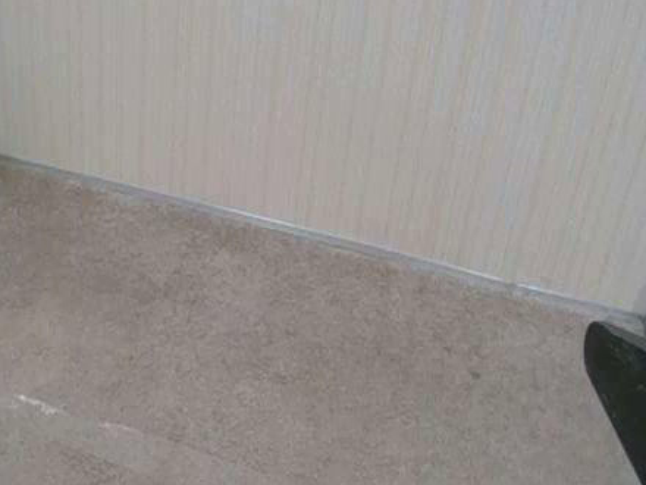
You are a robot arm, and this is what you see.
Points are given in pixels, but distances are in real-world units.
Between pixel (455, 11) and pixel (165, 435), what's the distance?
21.3 in
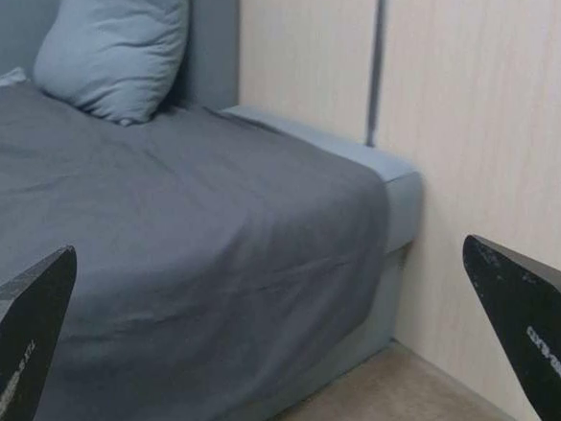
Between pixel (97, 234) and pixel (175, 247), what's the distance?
3.8 in
